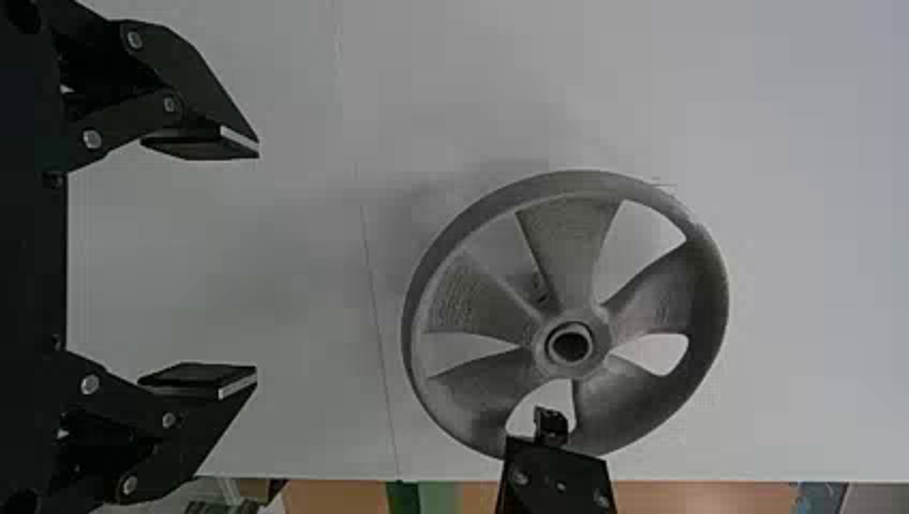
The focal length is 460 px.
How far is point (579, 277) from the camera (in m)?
0.374
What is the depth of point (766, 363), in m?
0.524
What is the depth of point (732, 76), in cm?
39.7
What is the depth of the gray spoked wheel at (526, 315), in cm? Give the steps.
Actual span: about 27.7 cm
Endpoints: (402, 321), (728, 307)
Span in the image = sqrt((728 - 402)^2 + (321 - 307)^2) = 326 px
Depth = focal length * actual span / span in the image = 460 * 27.7 / 326 = 39.1 cm
